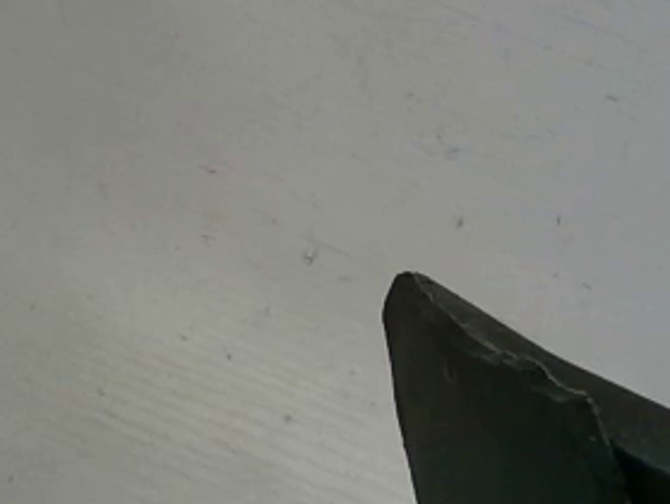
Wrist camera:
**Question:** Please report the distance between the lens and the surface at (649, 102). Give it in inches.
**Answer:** 12.6 in

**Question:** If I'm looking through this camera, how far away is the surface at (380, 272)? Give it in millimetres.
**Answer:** 287 mm

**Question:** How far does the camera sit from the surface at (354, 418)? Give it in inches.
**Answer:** 10.7 in

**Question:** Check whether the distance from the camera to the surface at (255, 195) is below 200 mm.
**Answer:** no

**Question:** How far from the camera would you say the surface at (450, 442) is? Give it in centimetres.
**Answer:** 12.4 cm

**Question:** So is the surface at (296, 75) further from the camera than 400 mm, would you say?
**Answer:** no

